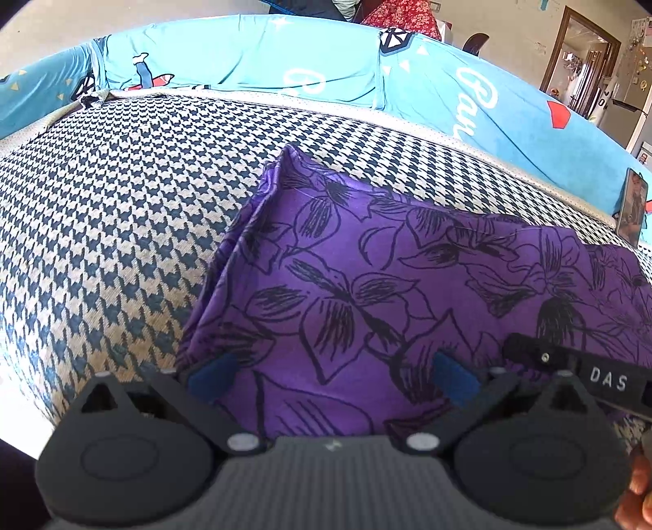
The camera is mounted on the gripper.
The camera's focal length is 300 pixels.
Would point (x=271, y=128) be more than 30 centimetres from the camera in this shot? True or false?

true

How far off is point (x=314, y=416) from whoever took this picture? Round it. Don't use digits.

fourteen centimetres

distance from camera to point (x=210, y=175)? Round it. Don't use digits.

twenty-nine centimetres

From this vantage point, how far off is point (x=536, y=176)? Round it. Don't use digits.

forty-four centimetres

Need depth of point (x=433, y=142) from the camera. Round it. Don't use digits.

forty-four centimetres

